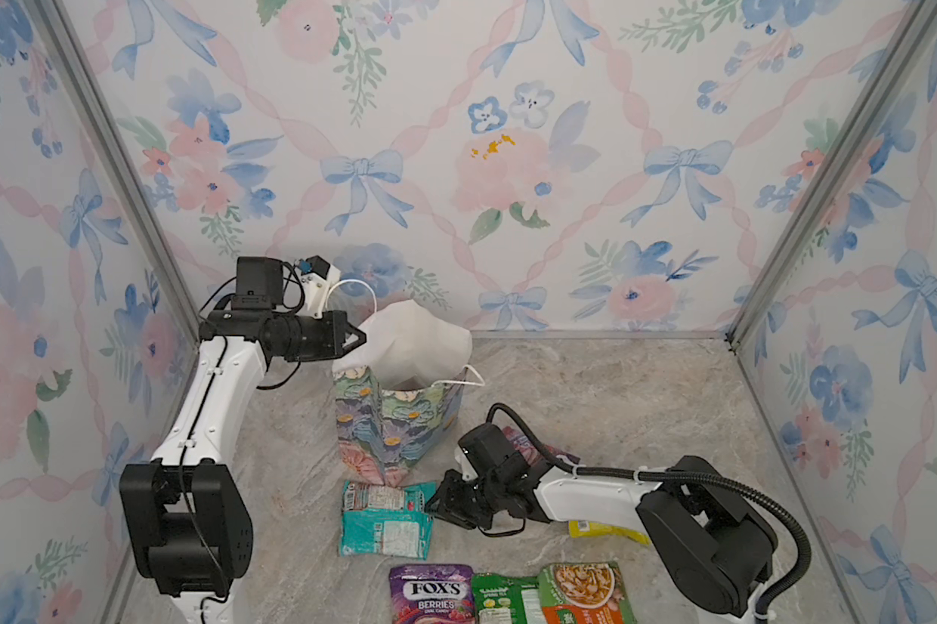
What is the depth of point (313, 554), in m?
0.918
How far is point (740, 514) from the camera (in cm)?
54.7
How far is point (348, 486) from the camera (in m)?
0.963
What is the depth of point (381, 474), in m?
0.967
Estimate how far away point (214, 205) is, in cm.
102.8
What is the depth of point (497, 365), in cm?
119.0
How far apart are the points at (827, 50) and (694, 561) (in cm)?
80.9
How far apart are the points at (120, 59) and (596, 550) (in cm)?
105.4
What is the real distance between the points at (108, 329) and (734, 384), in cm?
117.7
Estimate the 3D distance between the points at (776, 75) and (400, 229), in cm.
64.7
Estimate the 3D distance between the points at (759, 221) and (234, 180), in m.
0.962
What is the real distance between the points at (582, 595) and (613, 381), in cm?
46.8
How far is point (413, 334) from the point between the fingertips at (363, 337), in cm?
8.4
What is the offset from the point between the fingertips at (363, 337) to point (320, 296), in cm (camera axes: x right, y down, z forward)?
-5.1, -5.0, -8.2
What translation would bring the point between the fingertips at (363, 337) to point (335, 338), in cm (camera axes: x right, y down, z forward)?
-2.5, 1.2, -10.8
